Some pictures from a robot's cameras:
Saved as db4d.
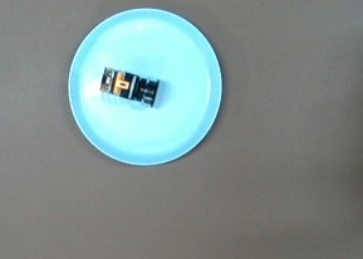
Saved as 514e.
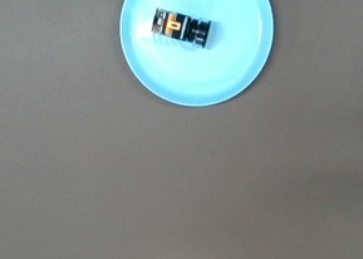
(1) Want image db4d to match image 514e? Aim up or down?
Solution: down
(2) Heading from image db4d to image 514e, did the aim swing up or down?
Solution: down
